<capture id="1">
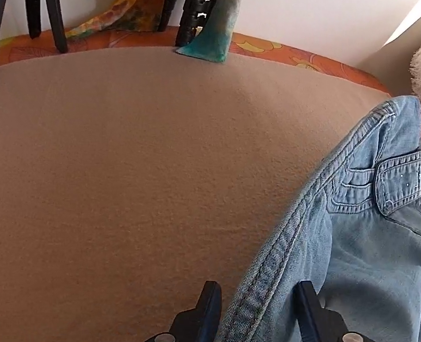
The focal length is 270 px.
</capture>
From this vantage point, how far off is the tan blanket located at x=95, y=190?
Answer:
~6.4 inches
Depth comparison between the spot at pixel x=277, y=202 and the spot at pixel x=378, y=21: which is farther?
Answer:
the spot at pixel x=378, y=21
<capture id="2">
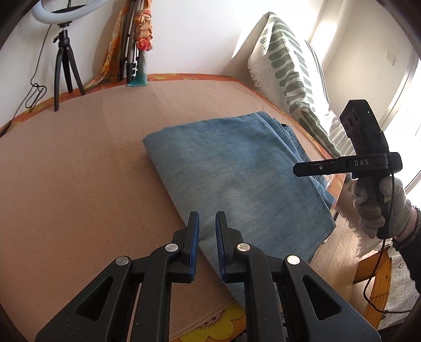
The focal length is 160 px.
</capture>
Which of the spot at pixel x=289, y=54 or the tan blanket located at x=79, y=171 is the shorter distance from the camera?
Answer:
the tan blanket located at x=79, y=171
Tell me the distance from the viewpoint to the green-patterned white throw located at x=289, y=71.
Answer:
~20.3 inches
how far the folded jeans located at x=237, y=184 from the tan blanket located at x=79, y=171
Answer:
~8.8 inches
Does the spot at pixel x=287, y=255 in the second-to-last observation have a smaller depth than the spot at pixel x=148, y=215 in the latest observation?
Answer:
yes
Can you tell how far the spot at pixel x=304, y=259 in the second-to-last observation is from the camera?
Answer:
~4.3 inches
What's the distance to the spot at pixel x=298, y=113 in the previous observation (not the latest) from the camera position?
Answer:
~11.3 inches
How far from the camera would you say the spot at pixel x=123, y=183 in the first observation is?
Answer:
~6.7 inches
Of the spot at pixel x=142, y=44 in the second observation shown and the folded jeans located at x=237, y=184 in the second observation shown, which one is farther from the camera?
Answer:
the spot at pixel x=142, y=44 in the second observation shown
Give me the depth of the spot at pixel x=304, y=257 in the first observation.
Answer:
~4.3 inches
